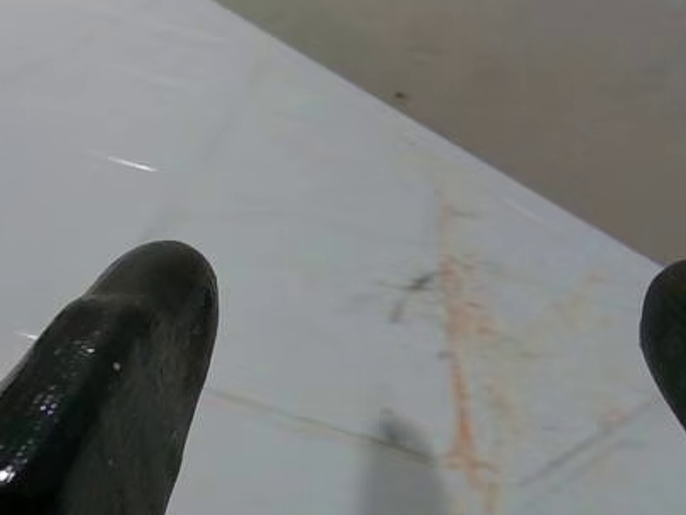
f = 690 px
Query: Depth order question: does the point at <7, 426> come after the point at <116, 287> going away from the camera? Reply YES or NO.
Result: NO
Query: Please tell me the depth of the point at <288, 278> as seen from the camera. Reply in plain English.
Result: Roughly 22 cm.
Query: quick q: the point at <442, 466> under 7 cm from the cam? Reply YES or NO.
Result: NO
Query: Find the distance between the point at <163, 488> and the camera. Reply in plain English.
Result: 9 cm.
